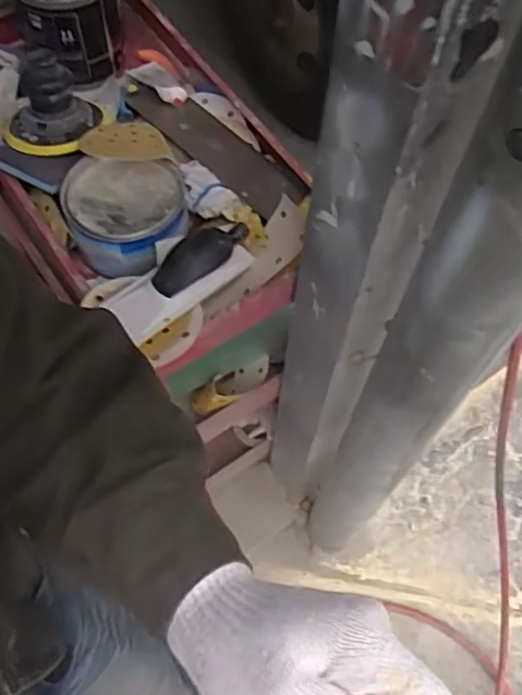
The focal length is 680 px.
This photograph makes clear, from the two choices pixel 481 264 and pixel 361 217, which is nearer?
pixel 481 264

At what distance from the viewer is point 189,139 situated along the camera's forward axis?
0.95 meters

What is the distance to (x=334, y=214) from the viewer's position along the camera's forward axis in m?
0.67

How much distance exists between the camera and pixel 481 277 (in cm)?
51.3

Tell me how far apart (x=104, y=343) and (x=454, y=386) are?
1.231 ft

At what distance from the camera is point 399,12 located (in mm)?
447

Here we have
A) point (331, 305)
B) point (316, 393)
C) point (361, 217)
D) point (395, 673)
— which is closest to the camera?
point (395, 673)

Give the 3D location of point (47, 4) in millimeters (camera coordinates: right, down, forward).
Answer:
(-285, -458, 917)

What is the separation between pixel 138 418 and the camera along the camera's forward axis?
389 millimetres

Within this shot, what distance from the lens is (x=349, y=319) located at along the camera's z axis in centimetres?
74.0

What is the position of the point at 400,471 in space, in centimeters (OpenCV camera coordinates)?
(18.9, 16.7, 91.5)

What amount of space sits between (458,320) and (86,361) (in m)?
0.32

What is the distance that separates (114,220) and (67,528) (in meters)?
0.56

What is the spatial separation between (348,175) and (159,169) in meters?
0.36

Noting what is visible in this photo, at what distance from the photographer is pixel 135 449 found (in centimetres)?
36.4

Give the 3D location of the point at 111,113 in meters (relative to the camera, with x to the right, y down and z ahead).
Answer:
(-0.216, -0.338, 0.989)

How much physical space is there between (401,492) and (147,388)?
1.23 metres

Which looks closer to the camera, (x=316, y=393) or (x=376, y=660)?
(x=376, y=660)

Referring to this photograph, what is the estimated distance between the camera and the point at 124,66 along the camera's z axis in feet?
3.52

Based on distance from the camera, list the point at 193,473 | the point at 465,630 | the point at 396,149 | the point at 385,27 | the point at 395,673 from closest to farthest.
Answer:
the point at 395,673
the point at 193,473
the point at 385,27
the point at 396,149
the point at 465,630

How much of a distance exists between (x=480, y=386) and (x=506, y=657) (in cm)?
61.6

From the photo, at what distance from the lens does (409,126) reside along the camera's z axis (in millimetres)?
500

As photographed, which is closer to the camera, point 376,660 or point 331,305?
point 376,660
